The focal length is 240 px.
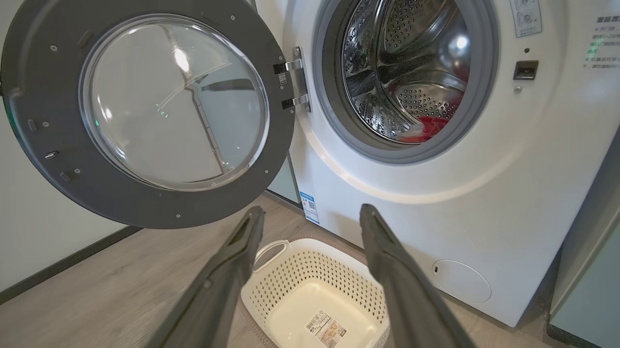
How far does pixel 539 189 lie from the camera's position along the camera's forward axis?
30.2 centimetres

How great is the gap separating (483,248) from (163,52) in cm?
64.5

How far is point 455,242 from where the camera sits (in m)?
0.438

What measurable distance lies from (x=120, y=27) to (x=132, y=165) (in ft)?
0.744

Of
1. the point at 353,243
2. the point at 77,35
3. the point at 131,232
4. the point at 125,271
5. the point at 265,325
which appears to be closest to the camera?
the point at 77,35

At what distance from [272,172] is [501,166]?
1.477ft

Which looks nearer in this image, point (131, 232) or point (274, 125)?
point (274, 125)

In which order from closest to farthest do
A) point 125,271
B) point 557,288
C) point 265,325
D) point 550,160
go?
point 550,160, point 557,288, point 265,325, point 125,271

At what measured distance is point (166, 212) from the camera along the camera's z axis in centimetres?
48.8

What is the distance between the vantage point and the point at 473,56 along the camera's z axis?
0.980 ft

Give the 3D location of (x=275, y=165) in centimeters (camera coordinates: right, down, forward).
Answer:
(-8.4, -2.5, 58.4)

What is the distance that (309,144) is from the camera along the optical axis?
2.028 ft

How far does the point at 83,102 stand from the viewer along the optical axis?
0.357 metres

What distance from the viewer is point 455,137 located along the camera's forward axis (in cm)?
36.6

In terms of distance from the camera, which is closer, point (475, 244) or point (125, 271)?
point (475, 244)

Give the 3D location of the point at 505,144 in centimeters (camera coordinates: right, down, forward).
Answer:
(27.4, -4.4, 31.9)

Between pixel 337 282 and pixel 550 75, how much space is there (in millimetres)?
542

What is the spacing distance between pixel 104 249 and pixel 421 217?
1.230 meters

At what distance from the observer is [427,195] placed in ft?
1.465

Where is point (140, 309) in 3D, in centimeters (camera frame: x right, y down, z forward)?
(-49.2, 38.9, 66.4)

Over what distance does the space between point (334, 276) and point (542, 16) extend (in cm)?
57.8

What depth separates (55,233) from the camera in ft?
2.864

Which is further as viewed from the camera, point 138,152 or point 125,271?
point 125,271
